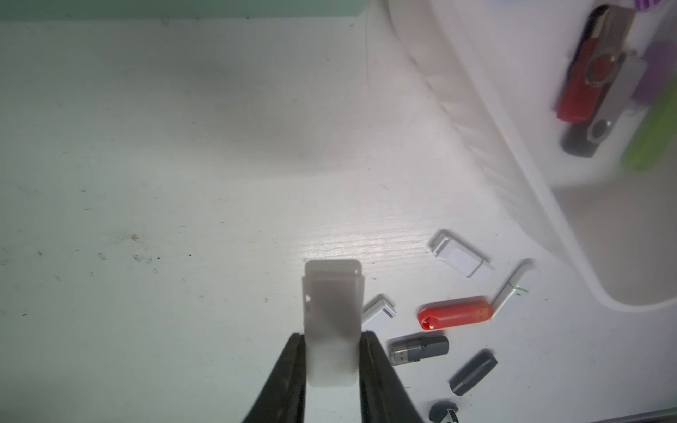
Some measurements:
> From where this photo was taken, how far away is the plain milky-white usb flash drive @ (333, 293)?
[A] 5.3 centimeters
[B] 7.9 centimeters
[B]
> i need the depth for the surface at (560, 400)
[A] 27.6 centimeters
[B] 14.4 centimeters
[A]
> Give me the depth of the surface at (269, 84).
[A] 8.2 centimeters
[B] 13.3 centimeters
[B]
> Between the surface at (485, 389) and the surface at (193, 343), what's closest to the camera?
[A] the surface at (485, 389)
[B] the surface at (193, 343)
[B]
